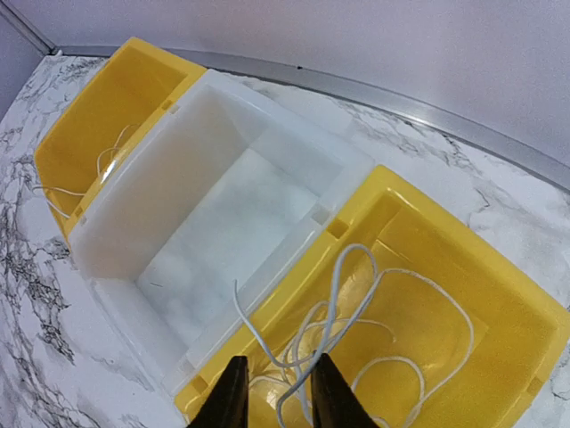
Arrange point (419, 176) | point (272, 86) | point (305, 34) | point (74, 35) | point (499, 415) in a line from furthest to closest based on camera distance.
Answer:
point (74, 35) → point (272, 86) → point (305, 34) → point (419, 176) → point (499, 415)

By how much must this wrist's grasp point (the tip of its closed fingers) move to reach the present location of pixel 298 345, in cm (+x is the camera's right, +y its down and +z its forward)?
(1.2, 3.1, 8.3)

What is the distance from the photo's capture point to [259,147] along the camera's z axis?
213 mm

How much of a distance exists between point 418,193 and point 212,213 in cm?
15.4

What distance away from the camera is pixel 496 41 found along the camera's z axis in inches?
5.36

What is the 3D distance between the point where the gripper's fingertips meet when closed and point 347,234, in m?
0.057

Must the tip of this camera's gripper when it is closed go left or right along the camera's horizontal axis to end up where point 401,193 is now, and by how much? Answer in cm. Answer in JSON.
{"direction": "right", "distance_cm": 5.0}

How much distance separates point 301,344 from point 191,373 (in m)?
0.081

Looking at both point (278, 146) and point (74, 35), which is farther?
point (74, 35)

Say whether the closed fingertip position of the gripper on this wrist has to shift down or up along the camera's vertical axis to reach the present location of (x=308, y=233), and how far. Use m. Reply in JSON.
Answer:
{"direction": "up", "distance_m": 0.043}

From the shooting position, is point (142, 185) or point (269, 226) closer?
point (142, 185)

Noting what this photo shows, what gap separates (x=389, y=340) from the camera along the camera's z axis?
0.168 meters

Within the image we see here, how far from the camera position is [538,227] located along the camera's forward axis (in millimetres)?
164

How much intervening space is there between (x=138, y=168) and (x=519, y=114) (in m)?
0.269

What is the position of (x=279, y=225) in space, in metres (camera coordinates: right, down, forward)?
(0.001, 0.009, 0.212)

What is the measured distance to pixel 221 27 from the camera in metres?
0.263

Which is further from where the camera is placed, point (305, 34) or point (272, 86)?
point (272, 86)

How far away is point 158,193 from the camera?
193mm

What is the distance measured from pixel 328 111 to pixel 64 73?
469mm

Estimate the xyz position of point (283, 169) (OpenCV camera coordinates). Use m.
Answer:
(0.004, -0.030, 0.221)

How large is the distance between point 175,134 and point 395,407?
0.216 meters

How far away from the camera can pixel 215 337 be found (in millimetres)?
121

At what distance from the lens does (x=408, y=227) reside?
5.01 inches

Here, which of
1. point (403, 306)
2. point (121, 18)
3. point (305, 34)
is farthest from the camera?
point (121, 18)

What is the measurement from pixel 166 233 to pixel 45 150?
0.141 m

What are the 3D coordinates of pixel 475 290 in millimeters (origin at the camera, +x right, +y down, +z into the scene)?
(93, 37, 121)

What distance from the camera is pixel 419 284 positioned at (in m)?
0.174
